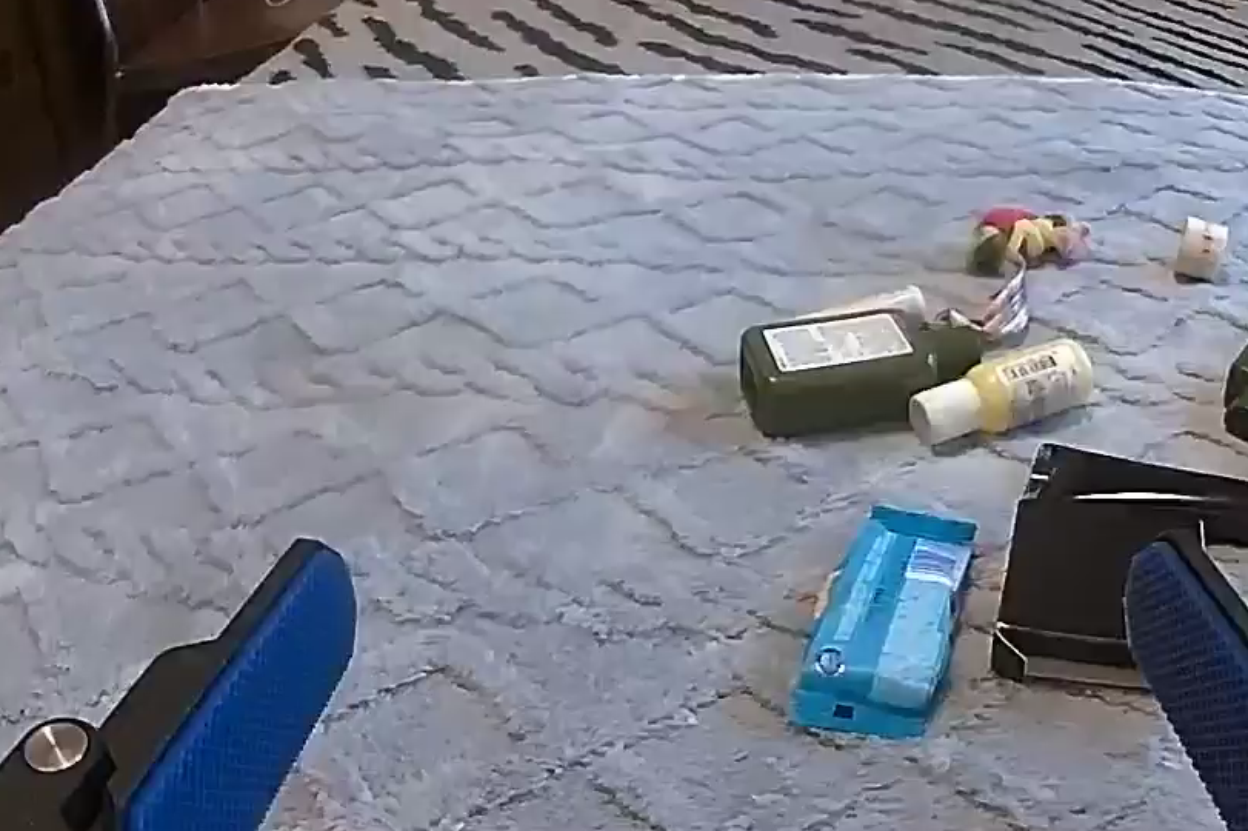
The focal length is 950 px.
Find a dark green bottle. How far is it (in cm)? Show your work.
Location: (845, 371)
Edge pixels: (859, 309), (877, 428)
Size in the image = sqrt((877 - 859)^2 + (428 - 309)^2) = 120 px
Real size ≈ 5.4 cm
Depth = focal length * real size / size in the image = 950 * 5.4 / 120 = 42.8 cm
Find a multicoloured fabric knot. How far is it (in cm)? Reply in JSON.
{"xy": [1025, 242], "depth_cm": 50.7}
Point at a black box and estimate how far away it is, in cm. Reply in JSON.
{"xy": [1071, 596], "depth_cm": 28.1}
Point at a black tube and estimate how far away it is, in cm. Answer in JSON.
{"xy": [1225, 500], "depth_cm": 32.0}
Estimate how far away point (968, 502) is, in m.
0.36
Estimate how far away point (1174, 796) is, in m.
0.23
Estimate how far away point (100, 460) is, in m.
0.35
